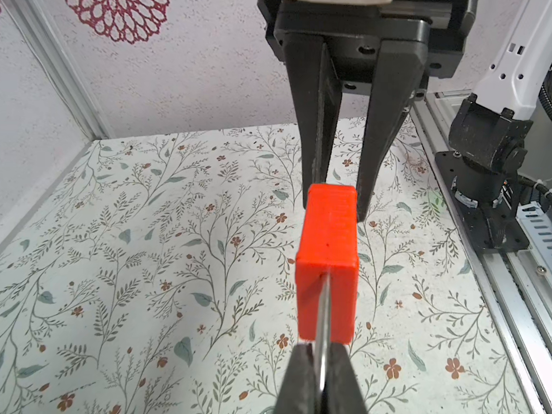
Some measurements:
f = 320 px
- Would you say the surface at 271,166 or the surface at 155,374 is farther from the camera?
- the surface at 271,166
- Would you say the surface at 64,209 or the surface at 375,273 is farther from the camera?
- the surface at 64,209
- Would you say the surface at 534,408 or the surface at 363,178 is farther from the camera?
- the surface at 534,408
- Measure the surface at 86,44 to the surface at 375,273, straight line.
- 71.6 centimetres
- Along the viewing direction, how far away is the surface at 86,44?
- 70.5 centimetres
